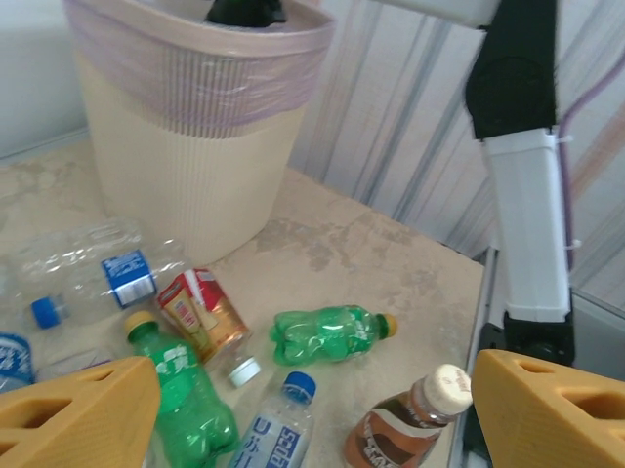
**Splitting the photo down the middle, which half would be safe to throw away if the red-labelled bottle near <200, 312> is needed, right or left?
(a) right
(b) left**
(a) right

**During a left-to-right gripper sweep in the camera's view, is the orange cap near <391, 326> reached after or before the gripper's present spot?
(a) after
(b) before**
(a) after

**If a box is put right beside the orange cap near <391, 326> on its right-hand side in the picture, is it horizontally closer to the red-labelled bottle near <200, 312> than the orange cap near <391, 326> is?
(a) yes
(b) no**
(b) no

**Suppose the gripper picks items starting from the bottom of the frame and working up. Which of the cream cap near <448, 390> or the red-labelled bottle near <200, 312> does it pick second?
(a) the cream cap
(b) the red-labelled bottle**
(b) the red-labelled bottle

